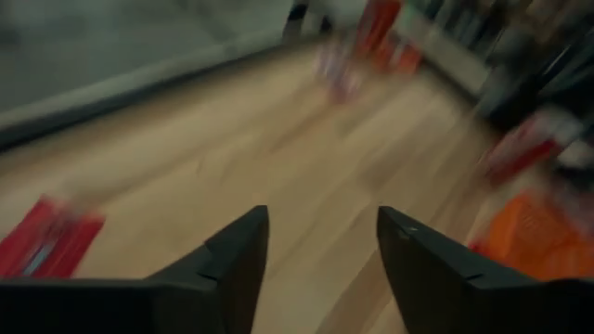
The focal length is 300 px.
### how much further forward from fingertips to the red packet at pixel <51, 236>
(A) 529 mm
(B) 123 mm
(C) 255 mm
(B)

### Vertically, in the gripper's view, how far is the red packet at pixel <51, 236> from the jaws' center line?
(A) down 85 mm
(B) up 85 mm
(A)

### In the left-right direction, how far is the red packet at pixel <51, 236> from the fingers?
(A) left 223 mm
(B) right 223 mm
(A)

